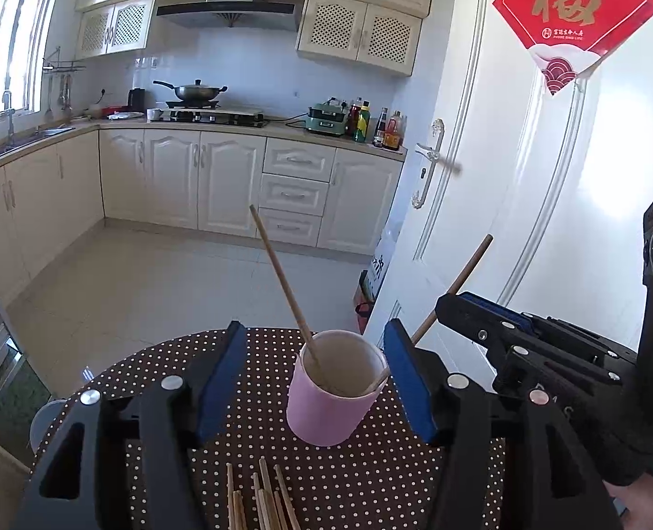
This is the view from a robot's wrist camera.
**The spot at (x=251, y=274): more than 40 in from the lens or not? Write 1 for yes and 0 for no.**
1

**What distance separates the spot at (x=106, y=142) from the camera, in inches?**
57.3

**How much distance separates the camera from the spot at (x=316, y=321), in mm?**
1463

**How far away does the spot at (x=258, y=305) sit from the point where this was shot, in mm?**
1475

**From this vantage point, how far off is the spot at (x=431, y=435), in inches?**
2.8

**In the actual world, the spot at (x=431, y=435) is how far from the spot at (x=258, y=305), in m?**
1.462

